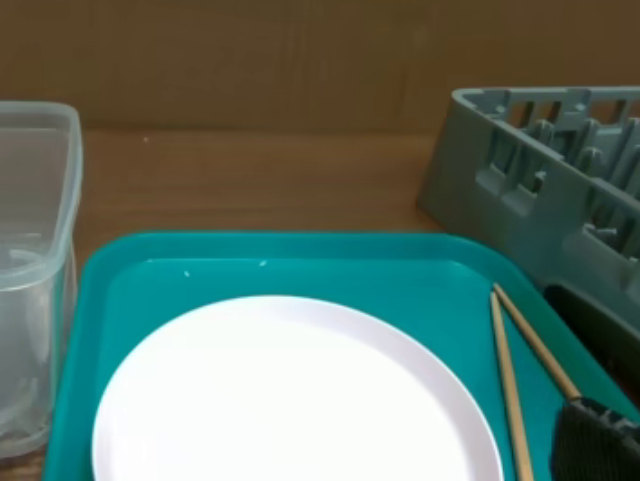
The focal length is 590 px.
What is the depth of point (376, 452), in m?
0.284
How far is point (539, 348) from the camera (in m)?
0.365
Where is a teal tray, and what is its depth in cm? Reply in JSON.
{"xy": [414, 277], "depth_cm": 42.2}
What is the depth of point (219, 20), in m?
0.562
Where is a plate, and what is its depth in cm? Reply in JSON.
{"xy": [291, 425], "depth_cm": 29.2}
